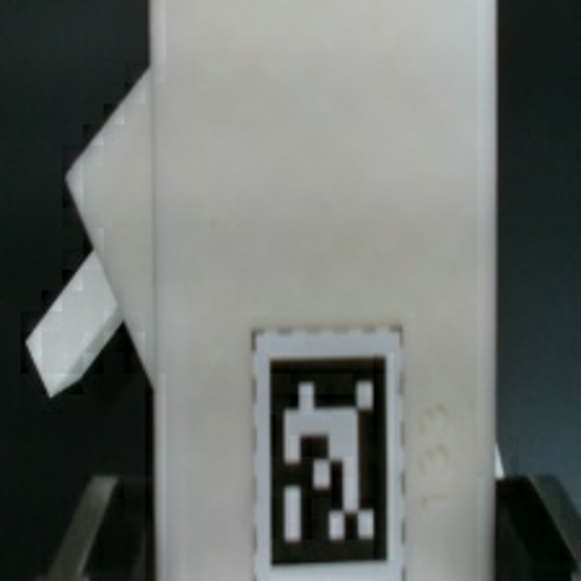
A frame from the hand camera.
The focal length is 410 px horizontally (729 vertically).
What depth does the camera see the surface at column 538, row 372 at? Answer: Roughly 24 centimetres.
Depth reading at the surface at column 22, row 237? Answer: Roughly 23 centimetres.
Depth of the surface at column 3, row 281 from the viewer? Answer: Roughly 23 centimetres.
How far does the camera sit from the surface at column 561, row 271? Answer: Roughly 24 centimetres.
Please tell me the depth of the surface at column 14, row 325 as seen from the camera. Answer: Roughly 24 centimetres.
What distance separates the surface at column 553, row 317 from the surface at column 14, row 325? Answer: Roughly 31 centimetres.
What distance is the surface at column 553, row 317 from the camera at? Answer: Roughly 24 centimetres.
